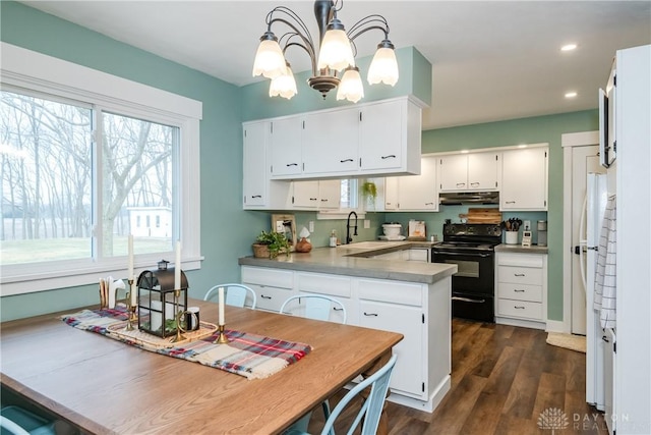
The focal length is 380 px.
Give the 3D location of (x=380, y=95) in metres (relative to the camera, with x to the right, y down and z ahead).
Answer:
(0.39, -0.86, 2.67)

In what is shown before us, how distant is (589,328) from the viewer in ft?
8.22

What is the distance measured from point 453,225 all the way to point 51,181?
14.9 ft

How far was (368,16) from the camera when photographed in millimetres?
2135

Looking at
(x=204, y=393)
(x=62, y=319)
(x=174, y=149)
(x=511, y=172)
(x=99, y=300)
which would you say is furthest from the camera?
(x=511, y=172)

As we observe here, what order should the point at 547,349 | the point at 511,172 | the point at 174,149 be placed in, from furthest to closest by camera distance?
the point at 511,172
the point at 547,349
the point at 174,149

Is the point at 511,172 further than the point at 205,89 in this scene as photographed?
Yes

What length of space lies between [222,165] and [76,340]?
1888 millimetres

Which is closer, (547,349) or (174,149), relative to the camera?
(174,149)

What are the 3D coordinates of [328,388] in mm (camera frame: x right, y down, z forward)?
(8, 548, 1213)

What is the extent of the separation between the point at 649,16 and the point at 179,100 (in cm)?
307

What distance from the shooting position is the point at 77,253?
2.38m

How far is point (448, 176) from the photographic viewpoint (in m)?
5.04

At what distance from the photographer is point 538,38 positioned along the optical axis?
2445mm

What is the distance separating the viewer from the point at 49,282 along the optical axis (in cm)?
217

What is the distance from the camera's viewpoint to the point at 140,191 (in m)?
2.74

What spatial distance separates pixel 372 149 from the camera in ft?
8.96

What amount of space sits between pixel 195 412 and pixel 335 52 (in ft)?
4.17

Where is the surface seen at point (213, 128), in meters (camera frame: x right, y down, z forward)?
(-0.94, -0.74, 3.17)

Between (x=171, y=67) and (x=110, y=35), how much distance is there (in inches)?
18.6

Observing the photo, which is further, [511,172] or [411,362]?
[511,172]

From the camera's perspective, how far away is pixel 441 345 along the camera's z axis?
268 cm

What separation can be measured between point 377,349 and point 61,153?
219cm
